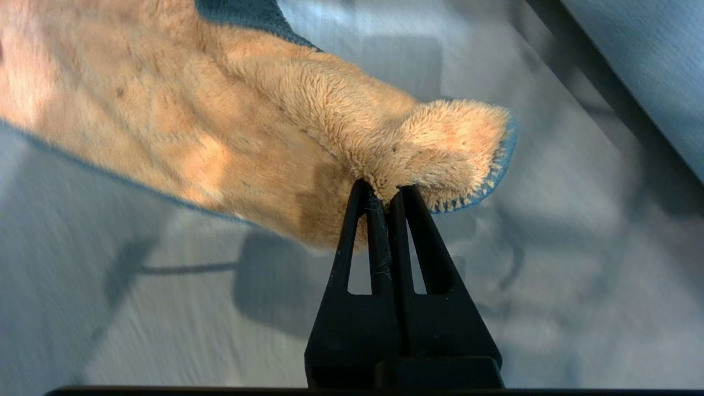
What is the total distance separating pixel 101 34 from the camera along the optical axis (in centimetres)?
18.7

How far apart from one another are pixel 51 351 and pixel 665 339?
0.41 meters

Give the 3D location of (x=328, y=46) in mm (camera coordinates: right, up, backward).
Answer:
(-13, 90, -204)

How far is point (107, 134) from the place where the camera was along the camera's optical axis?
0.650 ft

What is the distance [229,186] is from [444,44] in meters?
0.15

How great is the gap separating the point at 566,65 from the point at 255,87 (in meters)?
0.19

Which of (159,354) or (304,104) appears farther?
(159,354)

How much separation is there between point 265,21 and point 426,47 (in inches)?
3.59

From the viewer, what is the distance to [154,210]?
22.9 cm

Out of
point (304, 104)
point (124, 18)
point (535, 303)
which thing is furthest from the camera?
point (535, 303)

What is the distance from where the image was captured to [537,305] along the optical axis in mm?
233

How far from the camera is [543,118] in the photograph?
228 millimetres

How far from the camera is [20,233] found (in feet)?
0.75

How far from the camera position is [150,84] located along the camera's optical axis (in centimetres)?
18.7

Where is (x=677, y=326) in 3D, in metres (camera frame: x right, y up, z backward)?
(0.201, -0.075, -0.219)

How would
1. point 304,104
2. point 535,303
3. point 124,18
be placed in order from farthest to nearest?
1. point 535,303
2. point 124,18
3. point 304,104

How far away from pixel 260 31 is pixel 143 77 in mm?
67

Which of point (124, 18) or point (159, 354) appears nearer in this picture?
point (124, 18)

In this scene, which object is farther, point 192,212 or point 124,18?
point 192,212

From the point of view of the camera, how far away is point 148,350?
26.7 centimetres

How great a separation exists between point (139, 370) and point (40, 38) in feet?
0.75

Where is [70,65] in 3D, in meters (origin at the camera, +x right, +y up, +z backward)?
(-0.150, 0.075, -0.192)

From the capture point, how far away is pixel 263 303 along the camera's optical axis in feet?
0.86
